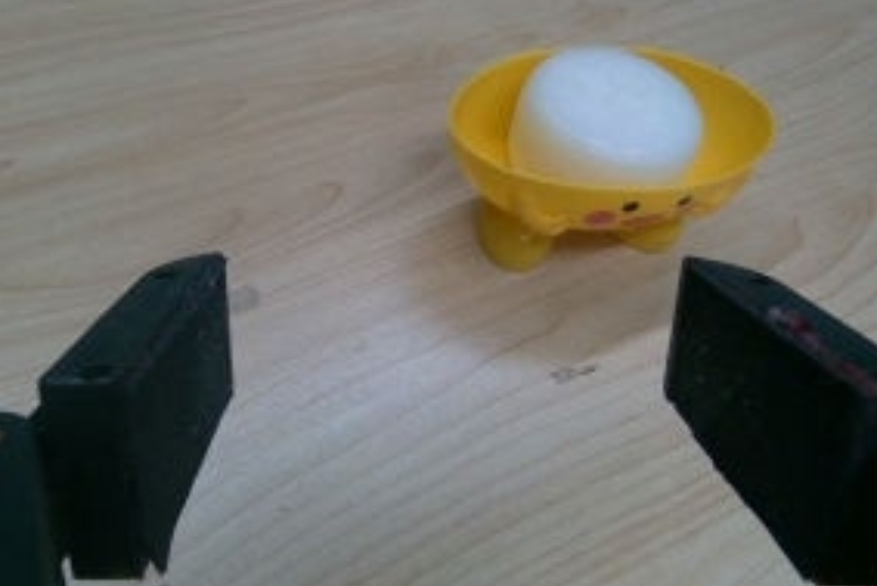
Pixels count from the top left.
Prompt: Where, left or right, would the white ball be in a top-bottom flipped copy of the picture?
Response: Right

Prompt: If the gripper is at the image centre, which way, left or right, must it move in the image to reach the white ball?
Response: Right

